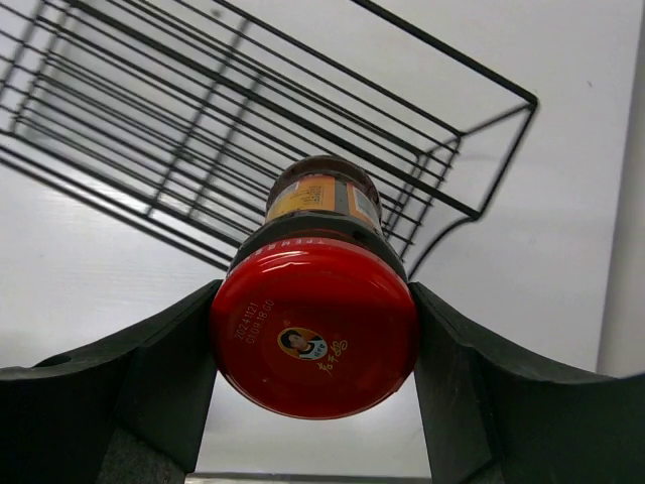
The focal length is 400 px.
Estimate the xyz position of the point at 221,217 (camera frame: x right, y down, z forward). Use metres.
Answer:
(-0.131, -0.026, 0.471)

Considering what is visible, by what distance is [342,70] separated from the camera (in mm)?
469

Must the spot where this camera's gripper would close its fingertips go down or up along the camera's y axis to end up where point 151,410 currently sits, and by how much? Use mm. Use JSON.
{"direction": "down", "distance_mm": 18}

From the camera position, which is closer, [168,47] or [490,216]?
[168,47]

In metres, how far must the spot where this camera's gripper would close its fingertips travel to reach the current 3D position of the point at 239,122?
0.365

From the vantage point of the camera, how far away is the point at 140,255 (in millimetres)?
466

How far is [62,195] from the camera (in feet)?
1.487

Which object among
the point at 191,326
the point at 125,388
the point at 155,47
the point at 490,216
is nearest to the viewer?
the point at 125,388

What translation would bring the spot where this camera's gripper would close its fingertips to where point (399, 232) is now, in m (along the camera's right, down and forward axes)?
(0.091, -0.027, 0.344)

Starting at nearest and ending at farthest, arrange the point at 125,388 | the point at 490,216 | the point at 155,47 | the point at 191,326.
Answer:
1. the point at 125,388
2. the point at 191,326
3. the point at 155,47
4. the point at 490,216

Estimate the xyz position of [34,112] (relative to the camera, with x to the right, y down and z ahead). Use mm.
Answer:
(-337, -144, 444)

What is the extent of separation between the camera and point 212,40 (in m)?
0.457

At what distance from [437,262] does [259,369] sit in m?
0.408

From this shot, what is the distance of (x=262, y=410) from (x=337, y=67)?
430mm

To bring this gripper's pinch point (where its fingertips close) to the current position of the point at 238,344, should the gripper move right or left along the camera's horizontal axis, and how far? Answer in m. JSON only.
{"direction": "left", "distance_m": 0.022}

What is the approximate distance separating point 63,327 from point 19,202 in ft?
0.502

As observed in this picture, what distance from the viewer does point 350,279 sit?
0.111 m

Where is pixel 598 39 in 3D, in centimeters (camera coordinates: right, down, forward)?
(34.2, -25.5, 50.1)

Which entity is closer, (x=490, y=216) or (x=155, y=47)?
(x=155, y=47)

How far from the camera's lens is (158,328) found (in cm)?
9.6

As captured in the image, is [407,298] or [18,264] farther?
[18,264]

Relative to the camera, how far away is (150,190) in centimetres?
46.2

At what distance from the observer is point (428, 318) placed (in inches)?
4.30

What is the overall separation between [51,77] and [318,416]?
0.504m

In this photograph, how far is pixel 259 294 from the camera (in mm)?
113

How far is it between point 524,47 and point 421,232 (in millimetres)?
267

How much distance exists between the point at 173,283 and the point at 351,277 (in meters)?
0.411
